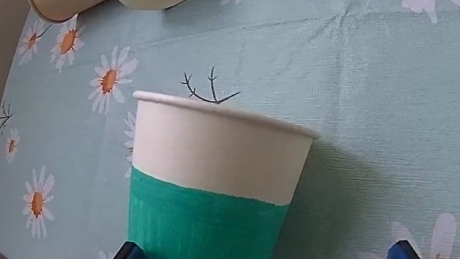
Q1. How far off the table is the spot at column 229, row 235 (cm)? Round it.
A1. 5 centimetres

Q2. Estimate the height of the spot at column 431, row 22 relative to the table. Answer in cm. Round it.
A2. 0 centimetres

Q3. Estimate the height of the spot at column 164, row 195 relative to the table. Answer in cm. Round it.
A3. 7 centimetres

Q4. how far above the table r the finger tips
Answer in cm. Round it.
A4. 3 centimetres

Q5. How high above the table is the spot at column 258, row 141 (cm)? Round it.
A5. 6 centimetres

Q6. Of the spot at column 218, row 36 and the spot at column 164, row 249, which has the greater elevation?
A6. the spot at column 164, row 249

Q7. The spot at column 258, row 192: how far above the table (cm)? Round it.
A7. 5 centimetres

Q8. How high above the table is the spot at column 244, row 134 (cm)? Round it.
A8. 6 centimetres

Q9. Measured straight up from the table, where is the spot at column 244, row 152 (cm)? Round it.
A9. 6 centimetres

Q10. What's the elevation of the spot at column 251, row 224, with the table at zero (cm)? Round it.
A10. 5 centimetres

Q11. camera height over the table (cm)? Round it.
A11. 15 centimetres

